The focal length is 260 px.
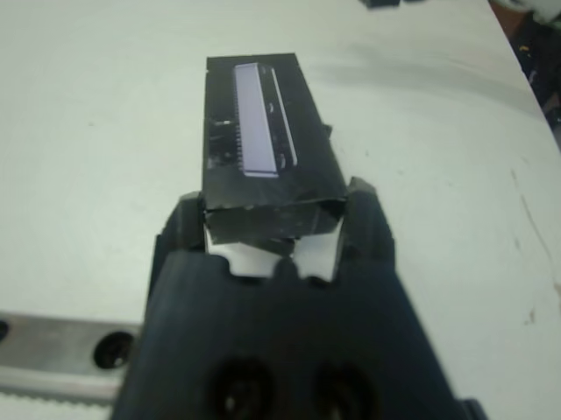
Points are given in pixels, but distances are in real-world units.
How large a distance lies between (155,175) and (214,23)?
0.288m

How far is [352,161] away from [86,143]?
0.211m

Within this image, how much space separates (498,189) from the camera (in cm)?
20.6

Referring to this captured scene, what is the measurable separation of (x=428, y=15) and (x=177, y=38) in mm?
425

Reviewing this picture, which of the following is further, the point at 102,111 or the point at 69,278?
the point at 102,111

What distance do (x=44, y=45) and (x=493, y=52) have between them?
0.597 metres

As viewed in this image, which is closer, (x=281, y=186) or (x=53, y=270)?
(x=281, y=186)

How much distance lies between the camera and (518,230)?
0.183 meters

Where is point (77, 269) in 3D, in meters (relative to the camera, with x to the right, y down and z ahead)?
(-0.104, 0.033, 0.143)

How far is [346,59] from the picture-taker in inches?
12.36

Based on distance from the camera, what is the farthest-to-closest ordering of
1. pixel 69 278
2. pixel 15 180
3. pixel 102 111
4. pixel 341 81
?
pixel 341 81, pixel 102 111, pixel 15 180, pixel 69 278

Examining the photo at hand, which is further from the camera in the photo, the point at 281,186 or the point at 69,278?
the point at 69,278

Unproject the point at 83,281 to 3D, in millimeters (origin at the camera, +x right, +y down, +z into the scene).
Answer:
(-98, 38, 140)

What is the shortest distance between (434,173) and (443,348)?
0.135 m

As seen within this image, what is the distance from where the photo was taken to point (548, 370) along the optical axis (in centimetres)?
13.0

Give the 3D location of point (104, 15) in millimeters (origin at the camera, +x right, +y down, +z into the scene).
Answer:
(-223, -273, 353)

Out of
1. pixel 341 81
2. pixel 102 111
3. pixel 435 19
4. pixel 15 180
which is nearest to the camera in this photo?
pixel 15 180

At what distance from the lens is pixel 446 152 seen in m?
0.226

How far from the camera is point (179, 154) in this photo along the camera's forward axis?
7.86 inches

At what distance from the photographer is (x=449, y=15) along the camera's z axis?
0.448 meters

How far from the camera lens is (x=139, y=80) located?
257 millimetres

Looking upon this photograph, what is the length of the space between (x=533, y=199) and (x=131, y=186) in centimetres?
30.7

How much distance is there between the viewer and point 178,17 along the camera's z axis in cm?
35.8
